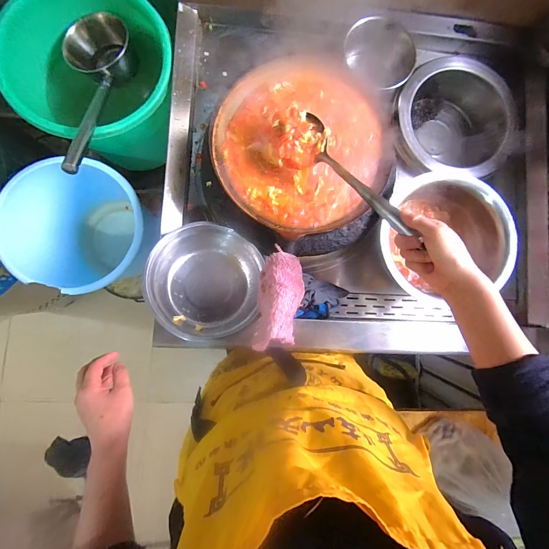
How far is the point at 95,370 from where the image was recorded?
0.45 m

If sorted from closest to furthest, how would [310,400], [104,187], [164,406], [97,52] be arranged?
[310,400], [97,52], [104,187], [164,406]

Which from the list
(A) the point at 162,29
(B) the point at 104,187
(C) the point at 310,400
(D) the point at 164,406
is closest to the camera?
(C) the point at 310,400

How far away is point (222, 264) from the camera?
2.144 feet

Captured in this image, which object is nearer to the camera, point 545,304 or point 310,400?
point 310,400

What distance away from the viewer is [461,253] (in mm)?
371

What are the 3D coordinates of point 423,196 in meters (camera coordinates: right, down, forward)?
(0.339, -0.178, 0.658)

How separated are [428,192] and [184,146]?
551 mm

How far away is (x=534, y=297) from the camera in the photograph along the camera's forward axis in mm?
695

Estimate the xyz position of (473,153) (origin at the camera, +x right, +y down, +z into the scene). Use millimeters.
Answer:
(511, -312, 730)

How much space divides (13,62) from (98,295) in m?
1.03

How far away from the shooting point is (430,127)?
2.538 ft

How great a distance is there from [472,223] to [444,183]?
0.10 meters

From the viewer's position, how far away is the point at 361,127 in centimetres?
57.8

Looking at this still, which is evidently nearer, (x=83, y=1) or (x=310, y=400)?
(x=310, y=400)

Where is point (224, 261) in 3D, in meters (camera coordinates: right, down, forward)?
(-0.106, -0.030, 0.653)

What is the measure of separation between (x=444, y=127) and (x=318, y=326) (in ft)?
2.04

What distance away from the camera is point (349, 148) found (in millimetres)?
582

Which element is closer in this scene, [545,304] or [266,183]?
[266,183]

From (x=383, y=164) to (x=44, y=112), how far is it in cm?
82.1

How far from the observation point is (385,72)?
63.1cm

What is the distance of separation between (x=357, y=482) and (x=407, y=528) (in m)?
0.04

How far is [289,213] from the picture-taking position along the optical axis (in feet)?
1.89
